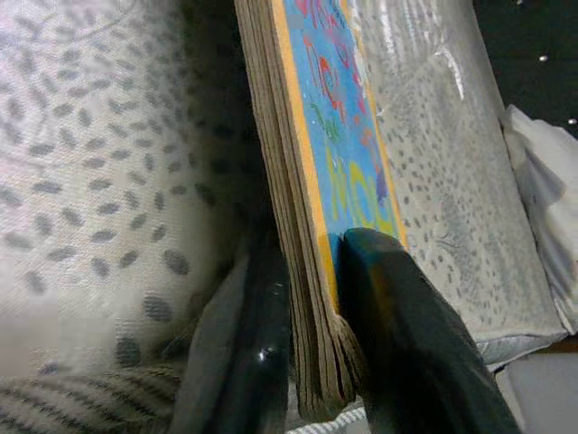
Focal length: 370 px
Input: If you measured from the camera, how much farther would the spot at 142,67 be than the spot at 303,303? (in millimetres) Just the number.
Output: 32
Input: i need the depth for the spot at 88,242
(in millimetres) Just the number.
Output: 82
Input: I want to know how far the spot at 43,176 is from the camera. (in millimetres) Just the number.
Output: 81
